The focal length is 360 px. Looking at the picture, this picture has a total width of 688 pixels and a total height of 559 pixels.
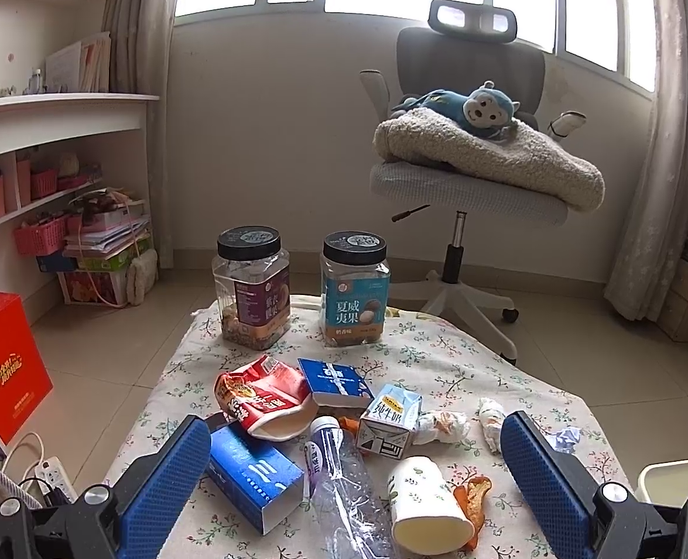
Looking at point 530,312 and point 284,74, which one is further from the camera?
point 530,312

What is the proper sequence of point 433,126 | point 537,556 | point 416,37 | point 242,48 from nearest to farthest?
point 537,556
point 433,126
point 416,37
point 242,48

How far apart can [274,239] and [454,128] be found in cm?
49.9

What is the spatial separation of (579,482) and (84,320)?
1.404 metres

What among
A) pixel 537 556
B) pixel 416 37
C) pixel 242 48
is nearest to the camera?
pixel 537 556

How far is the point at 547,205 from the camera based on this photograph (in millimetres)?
713

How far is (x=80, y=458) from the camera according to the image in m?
0.550

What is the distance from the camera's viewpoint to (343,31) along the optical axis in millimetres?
1118

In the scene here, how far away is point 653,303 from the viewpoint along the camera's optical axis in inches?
46.41

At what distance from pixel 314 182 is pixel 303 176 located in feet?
0.169

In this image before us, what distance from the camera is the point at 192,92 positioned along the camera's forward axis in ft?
3.903

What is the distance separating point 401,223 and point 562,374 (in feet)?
2.698

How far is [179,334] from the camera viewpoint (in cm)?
103.2

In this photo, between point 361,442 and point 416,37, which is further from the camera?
point 416,37

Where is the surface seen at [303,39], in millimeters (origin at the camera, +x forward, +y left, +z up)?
(1131, 156, 905)

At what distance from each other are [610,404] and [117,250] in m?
1.630

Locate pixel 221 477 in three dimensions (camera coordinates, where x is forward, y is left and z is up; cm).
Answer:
(29.2, 11.9, -18.5)

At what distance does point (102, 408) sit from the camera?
2.300 ft

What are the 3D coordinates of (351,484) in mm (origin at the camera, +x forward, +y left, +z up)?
(281, -6, -180)

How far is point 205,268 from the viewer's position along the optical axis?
1.475 meters

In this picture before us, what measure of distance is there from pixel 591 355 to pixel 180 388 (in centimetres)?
124.0

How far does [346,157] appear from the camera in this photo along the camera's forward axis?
51.68 inches

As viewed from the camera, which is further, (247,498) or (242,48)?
(242,48)
